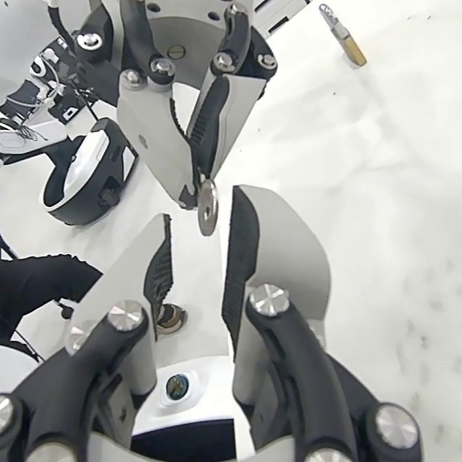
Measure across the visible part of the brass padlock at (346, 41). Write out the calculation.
Actual span ≈ 7.3 cm
Endpoints: (323, 3), (362, 66)
Span in pixels = √((362 − 323)² + (66 − 3)²) = 74 px
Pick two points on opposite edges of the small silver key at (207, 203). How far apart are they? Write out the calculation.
Actual span ≈ 2.0 cm
Endpoints: (207, 178), (207, 236)
Span in pixels = 236 − 178 = 58 px
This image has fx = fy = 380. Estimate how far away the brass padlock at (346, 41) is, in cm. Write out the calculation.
Depth = focal length × actual span ÷ span in pixels = 380 × 7.3 ÷ 74 = 37.5 cm
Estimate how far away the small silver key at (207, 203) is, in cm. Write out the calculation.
Depth = focal length × actual span ÷ span in pixels = 380 × 2.0 ÷ 58 = 13.1 cm
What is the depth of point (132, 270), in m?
0.100
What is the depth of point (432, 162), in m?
0.247
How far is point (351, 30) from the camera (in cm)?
41.3
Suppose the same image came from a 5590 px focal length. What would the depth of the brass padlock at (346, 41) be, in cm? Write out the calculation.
Depth = focal length × actual span ÷ span in pixels = 5590 × 7.3 ÷ 74 = 551.4 cm
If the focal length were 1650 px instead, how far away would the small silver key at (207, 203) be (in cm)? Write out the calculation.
Depth = focal length × actual span ÷ span in pixels = 1650 × 2.0 ÷ 58 = 56.9 cm
